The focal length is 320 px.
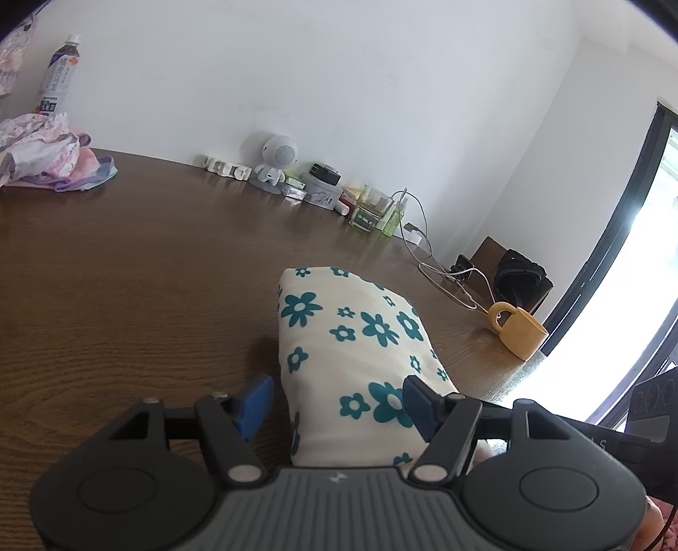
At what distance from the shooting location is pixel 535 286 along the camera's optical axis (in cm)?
113.3

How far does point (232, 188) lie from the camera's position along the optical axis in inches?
22.28

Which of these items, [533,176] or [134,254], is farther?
[533,176]

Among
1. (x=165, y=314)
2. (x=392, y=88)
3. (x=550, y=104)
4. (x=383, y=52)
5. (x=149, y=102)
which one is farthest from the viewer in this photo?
(x=550, y=104)

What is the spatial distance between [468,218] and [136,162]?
1.43 meters

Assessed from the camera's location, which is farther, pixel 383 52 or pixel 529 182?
pixel 529 182

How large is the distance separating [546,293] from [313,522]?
1.42m

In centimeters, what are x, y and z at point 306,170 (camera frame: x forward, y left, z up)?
(78.2, 8.6, 36.4)

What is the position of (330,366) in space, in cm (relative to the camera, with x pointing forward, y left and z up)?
(15.9, 0.4, -3.0)

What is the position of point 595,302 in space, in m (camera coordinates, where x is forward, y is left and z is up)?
(1.215, -1.319, 0.023)

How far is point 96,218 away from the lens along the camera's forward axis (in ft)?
0.83

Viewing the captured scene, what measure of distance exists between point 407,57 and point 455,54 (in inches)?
9.04

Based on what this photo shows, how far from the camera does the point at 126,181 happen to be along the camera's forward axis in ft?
1.19

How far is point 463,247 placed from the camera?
1.58 metres

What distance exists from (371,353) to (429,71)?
985mm

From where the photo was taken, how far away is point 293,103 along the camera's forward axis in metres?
0.63

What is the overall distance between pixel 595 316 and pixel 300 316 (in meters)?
1.69

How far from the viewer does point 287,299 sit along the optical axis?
0.21m

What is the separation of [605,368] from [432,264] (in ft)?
4.13

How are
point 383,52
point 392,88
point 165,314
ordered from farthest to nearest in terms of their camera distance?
point 392,88 > point 383,52 > point 165,314

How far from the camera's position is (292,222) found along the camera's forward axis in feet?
1.81

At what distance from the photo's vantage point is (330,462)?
0.408 ft

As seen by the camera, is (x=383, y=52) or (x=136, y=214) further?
(x=383, y=52)
